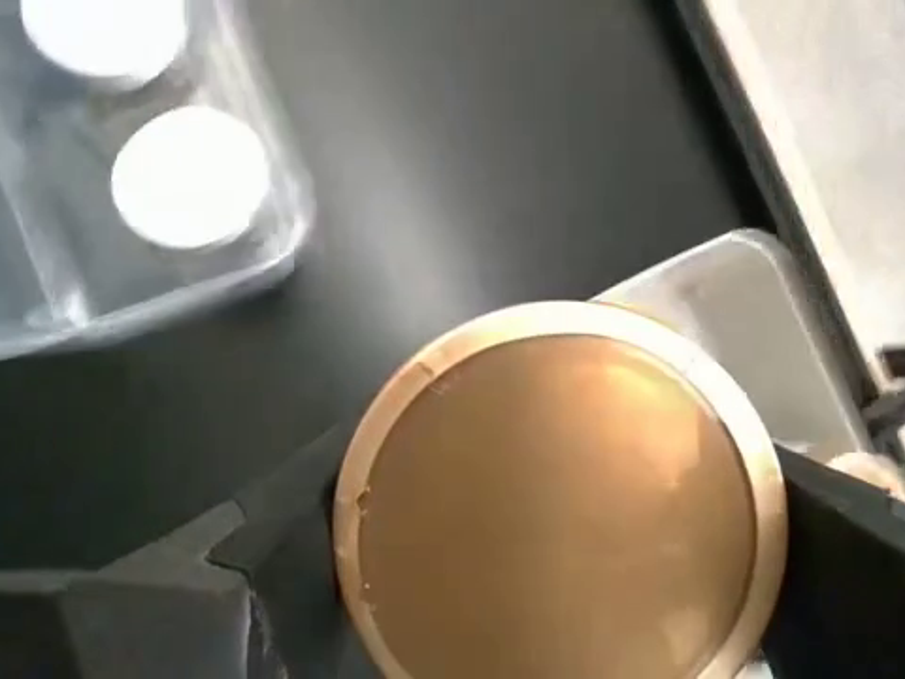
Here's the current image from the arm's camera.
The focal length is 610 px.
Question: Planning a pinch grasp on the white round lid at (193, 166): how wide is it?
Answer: around 2 inches

